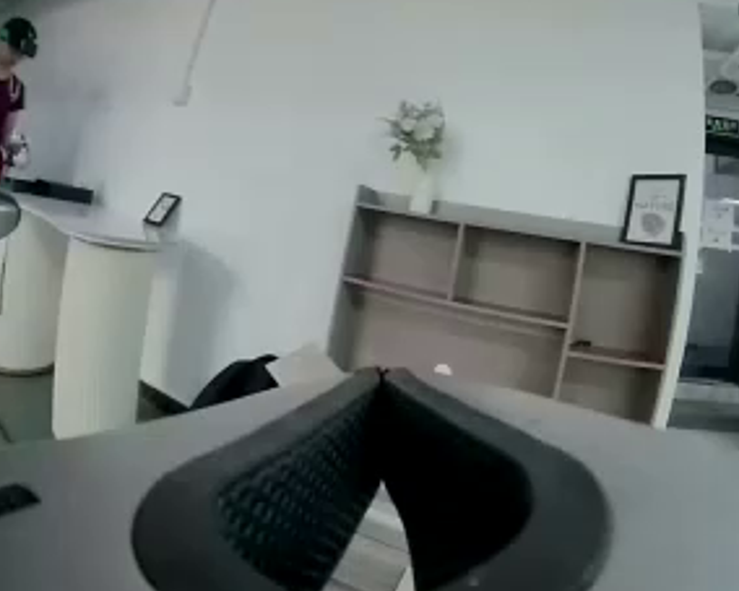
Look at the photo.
Query: Pick the nearer of the spot at (422, 131) and the spot at (342, 389).
Result: The spot at (342, 389)
Query: Distance of the spot at (732, 251) from the lens (inches)?
Result: About 107.7 in
Query: Determine the distance from the spot at (40, 113) to the spot at (732, 251). (in inches)
Result: About 222.9 in
Query: Range to the spot at (425, 3) (inches)?
Result: About 44.4 in
Query: What is the depth value of the spot at (40, 113) (inches)?
Result: About 82.7 in
